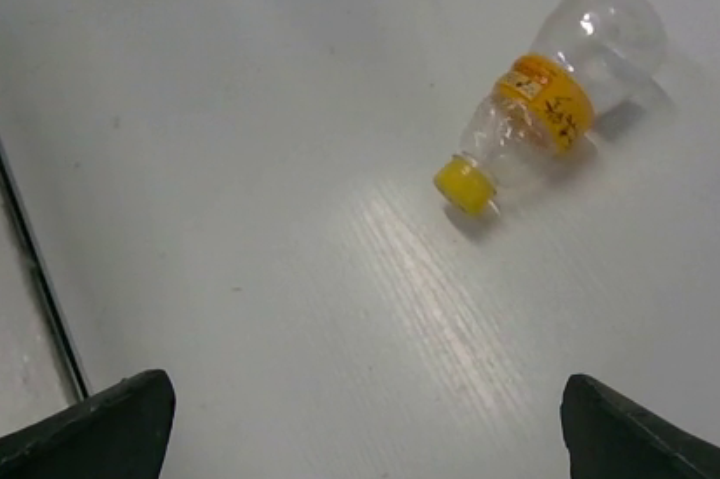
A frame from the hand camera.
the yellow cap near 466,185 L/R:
right
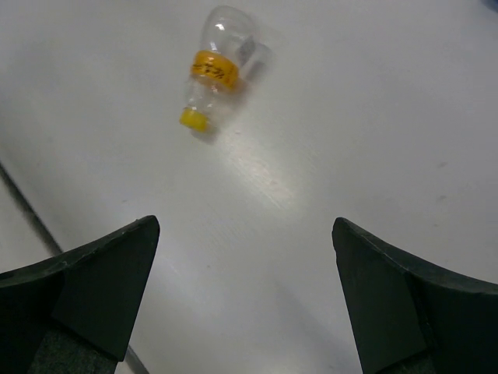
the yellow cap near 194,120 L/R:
left
